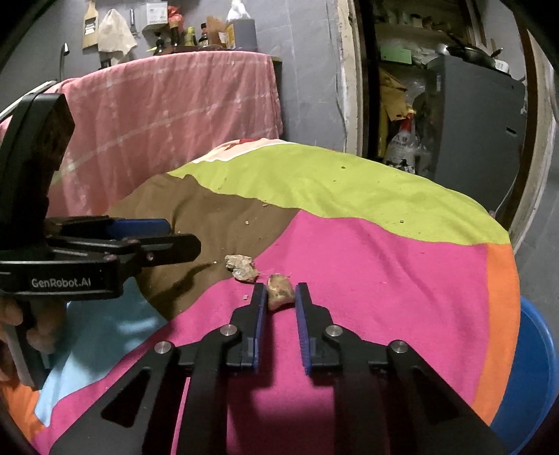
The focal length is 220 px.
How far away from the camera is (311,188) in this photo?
0.221 meters

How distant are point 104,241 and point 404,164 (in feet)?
5.076

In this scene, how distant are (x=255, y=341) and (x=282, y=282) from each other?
51mm

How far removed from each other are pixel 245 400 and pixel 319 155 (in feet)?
1.002

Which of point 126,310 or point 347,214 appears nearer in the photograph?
point 126,310

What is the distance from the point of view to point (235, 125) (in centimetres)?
47.2

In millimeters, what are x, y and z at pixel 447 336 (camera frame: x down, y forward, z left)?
(54, 77, -89)

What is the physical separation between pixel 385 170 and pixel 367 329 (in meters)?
0.217

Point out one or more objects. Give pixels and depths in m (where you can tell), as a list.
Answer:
- multi-coloured cloth (384, 265): 0.125 m
- paler scrap (241, 267): 0.136 m
- blue basin (531, 367)

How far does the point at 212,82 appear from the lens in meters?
0.372

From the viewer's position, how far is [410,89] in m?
1.062

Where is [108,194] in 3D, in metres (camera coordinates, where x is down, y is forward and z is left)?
(-0.065, 0.276, 0.284)

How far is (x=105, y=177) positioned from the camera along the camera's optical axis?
26.2 centimetres

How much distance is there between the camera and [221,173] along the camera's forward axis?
293mm

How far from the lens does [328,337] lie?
0.075 meters

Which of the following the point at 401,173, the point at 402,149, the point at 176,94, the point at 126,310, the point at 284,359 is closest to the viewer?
the point at 284,359

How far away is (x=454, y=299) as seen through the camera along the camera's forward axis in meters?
0.090

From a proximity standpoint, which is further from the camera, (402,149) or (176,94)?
(402,149)
